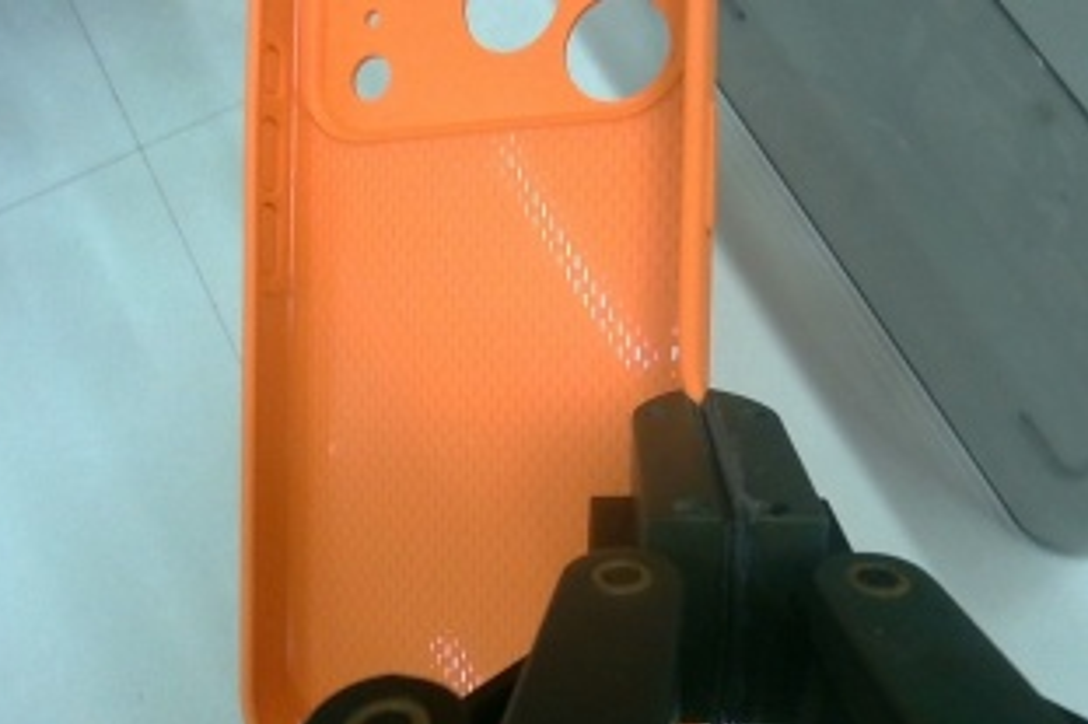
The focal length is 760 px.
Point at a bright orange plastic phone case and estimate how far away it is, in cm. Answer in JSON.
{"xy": [477, 204], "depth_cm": 10.5}
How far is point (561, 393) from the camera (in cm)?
10.3
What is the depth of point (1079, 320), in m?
0.14
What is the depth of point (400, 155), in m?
0.11
